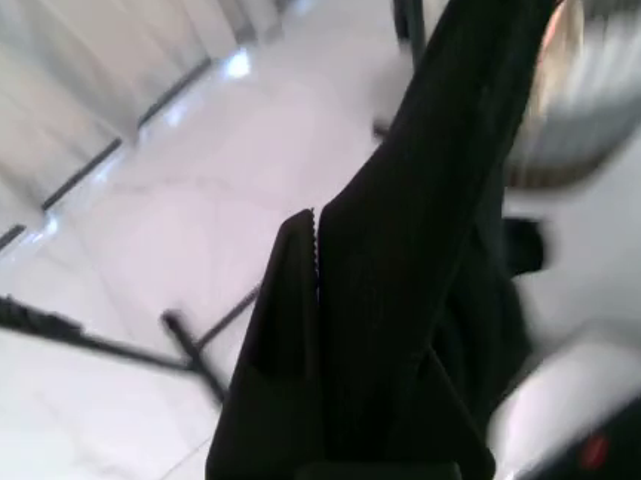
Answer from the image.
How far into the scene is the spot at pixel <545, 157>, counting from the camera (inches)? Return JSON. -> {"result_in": 36.8}
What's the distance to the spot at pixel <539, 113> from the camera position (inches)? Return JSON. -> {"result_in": 32.1}
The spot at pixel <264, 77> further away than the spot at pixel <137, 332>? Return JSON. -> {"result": true}
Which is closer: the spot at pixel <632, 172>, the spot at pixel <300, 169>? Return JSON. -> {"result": "spot at pixel <632, 172>"}
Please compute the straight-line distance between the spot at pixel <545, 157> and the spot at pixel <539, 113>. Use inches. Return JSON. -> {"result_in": 5.8}
